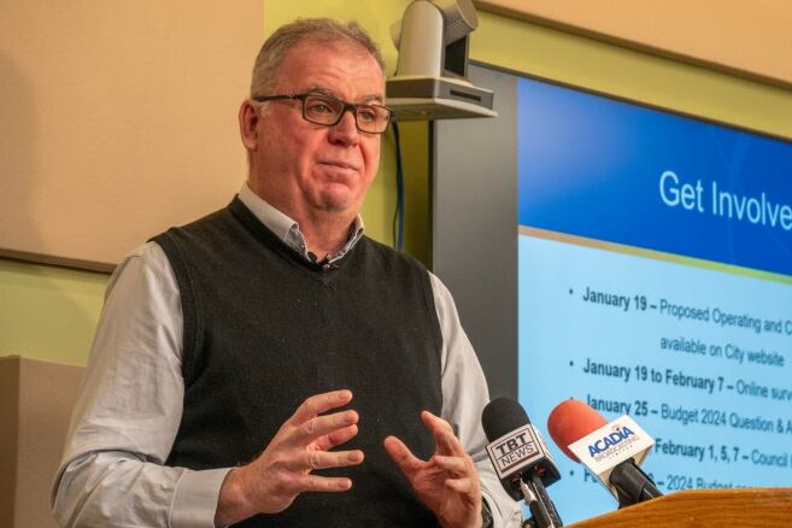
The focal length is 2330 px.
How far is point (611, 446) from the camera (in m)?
2.446
